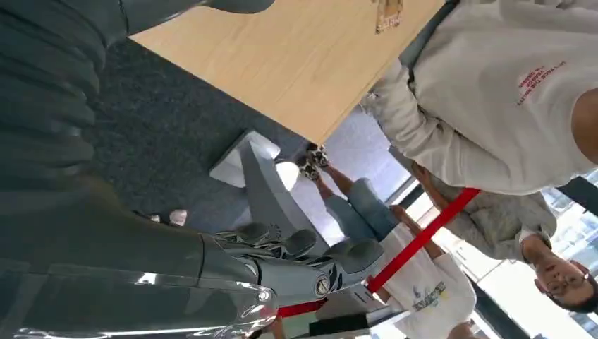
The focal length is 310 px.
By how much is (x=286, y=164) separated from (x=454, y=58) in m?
1.273

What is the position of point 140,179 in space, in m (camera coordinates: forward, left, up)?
(1.346, 0.704, -0.032)

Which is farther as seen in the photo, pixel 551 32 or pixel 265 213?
pixel 265 213

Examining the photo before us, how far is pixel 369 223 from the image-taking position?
1.627 metres

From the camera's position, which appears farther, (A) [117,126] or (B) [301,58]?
(A) [117,126]

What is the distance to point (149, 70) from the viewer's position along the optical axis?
1.080 metres

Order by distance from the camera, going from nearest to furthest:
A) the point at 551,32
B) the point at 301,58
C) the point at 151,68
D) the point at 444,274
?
the point at 301,58, the point at 551,32, the point at 151,68, the point at 444,274

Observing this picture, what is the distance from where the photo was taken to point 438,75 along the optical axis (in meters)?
0.698

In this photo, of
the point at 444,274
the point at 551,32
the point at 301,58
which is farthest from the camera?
the point at 444,274

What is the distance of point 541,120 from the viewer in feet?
1.929

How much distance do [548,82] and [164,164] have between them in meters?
1.349

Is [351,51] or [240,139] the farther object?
[240,139]

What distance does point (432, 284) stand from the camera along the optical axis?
1.423m

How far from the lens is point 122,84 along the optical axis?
105.4 cm

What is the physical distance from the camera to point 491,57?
639mm

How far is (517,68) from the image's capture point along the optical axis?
0.607 meters

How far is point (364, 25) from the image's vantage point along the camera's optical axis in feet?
1.609

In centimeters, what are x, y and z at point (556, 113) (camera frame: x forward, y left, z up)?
(57.3, -48.7, 11.1)

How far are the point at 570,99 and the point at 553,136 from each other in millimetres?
71

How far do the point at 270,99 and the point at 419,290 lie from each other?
4.300 ft

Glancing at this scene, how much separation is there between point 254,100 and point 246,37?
0.100 meters

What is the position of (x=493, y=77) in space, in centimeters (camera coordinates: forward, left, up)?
(63.4, -40.6, 19.8)

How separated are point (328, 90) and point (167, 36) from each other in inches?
11.39
